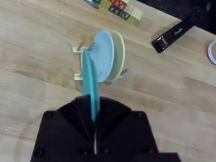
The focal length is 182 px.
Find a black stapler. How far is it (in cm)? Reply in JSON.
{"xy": [174, 34], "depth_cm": 48.1}
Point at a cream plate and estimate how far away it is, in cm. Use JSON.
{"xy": [119, 52], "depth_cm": 38.1}
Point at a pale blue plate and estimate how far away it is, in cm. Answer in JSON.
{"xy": [102, 54], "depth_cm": 39.9}
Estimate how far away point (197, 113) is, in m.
0.54
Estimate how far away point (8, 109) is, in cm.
39.6
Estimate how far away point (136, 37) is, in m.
0.52
